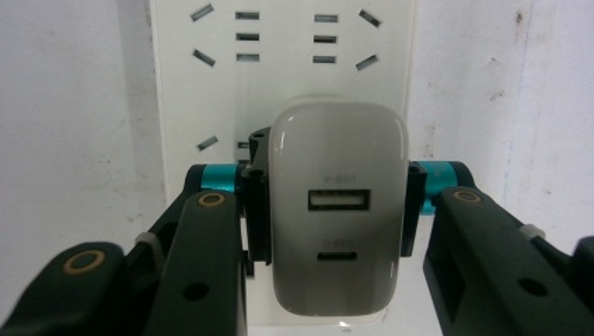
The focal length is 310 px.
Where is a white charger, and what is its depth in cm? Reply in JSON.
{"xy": [339, 139], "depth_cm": 7.7}
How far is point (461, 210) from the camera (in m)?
0.072
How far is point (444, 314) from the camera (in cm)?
7.3
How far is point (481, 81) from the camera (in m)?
0.131
